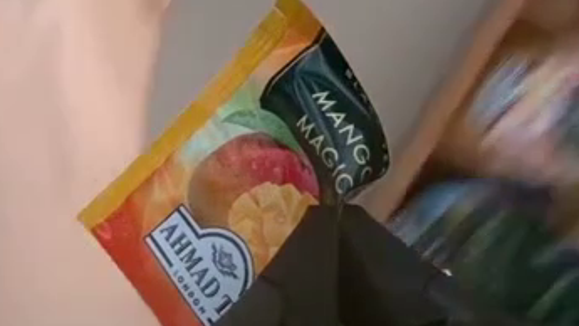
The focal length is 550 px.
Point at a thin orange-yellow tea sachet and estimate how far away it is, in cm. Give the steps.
Pixel: (272, 148)
Opposite edges: (120, 270), (348, 68)
Apparent size = √((348 − 120)² + (270 − 68)²) = 305 px
Actual size ≈ 7.0 cm
Distance from the camera = focal length × actual size / apparent size = 550 × 7.0 / 305 = 12.6 cm
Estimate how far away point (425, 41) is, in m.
0.274
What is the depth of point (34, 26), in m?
0.265
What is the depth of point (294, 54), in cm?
12.5
